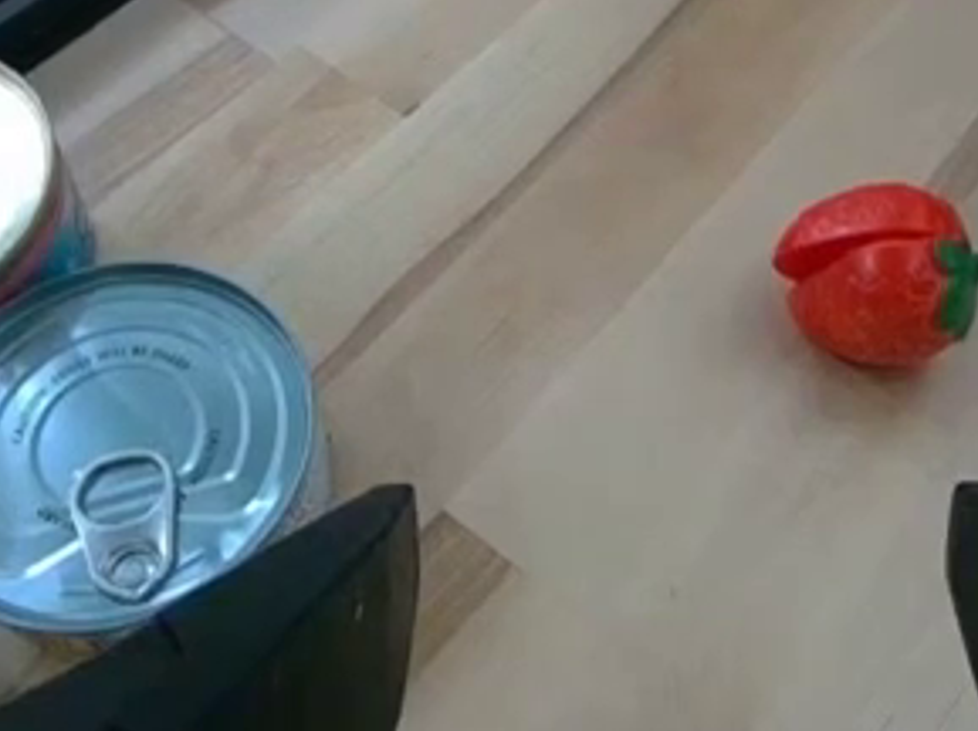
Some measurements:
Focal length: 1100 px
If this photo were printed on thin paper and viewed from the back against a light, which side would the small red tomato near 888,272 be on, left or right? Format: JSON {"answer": "left"}
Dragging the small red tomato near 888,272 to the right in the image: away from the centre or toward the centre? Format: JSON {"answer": "away from the centre"}
